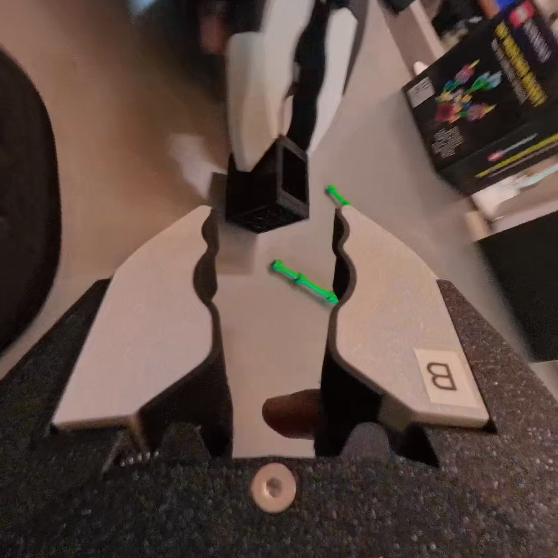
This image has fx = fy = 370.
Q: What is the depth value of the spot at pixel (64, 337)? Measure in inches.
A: The camera is 3.1 inches from the spot at pixel (64, 337).
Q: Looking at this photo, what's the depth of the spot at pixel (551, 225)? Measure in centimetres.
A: It's roughly 31.0 centimetres from the lens.
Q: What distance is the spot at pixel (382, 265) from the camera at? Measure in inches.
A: Looks like 3.9 inches.
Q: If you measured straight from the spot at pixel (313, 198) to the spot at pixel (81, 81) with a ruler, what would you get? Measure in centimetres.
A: Around 13.6 centimetres, point to point.
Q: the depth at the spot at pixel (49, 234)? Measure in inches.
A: The depth is 4.5 inches.
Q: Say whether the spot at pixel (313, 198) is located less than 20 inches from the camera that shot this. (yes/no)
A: yes
